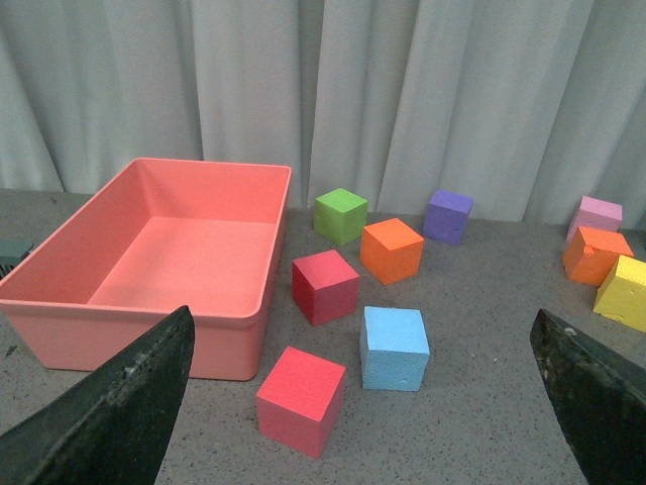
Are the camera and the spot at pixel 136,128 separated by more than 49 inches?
no
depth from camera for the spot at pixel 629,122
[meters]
0.633 meters
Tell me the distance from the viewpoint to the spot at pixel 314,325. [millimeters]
482 millimeters
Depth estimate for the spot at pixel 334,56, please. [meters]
0.587 meters
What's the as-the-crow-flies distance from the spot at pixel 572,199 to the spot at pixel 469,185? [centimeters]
17.9 centimeters
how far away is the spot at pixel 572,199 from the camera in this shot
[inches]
27.2 inches
